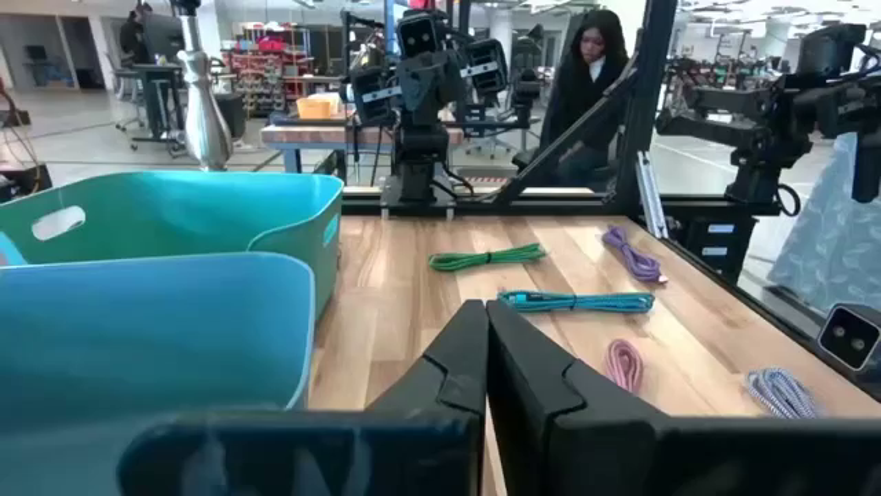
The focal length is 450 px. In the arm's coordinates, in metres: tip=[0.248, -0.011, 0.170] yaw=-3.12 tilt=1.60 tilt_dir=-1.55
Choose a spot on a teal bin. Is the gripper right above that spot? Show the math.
Teal bin: pixel (145, 339)
Where the gripper would land: below the picture
Offset right in the picture ≈ -0.208 m
Offset up in the picture ≈ 0.163 m
Picture right, in the arm's axes = (cos(yaw), sin(yaw)) = (cos(-3.12), sin(-3.12)) = (-1.000, -0.022)
Picture up, in the arm's axes = (-sin(yaw), cos(yaw)) = (0.022, -1.000)
Move = offset right · picture right + offset up · picture up = -0.208 · (-1.000, -0.022) + 0.163 · (0.022, -1.000) = (0.212, -0.158) m
Target = tip + move = (0.248, -0.011) + (0.212, -0.158) = (0.460, -0.169) m
Distance to move = √(0.212² + (-0.158)²) = 0.264 m
Lined up (within 0.02 m)? 0.264 ≥ 0.02, so no
